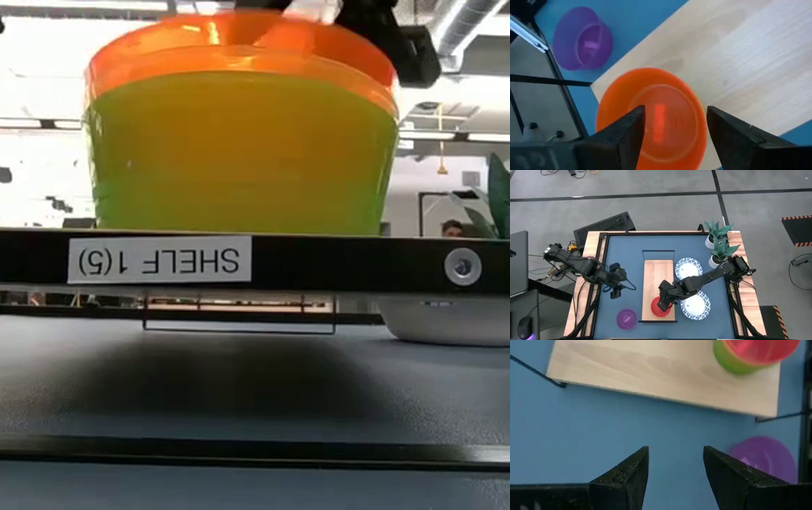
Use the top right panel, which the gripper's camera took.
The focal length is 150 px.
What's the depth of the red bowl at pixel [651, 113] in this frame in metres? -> 0.190 metres
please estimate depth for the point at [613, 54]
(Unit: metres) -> 0.295 metres
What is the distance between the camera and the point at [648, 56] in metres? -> 0.231 metres
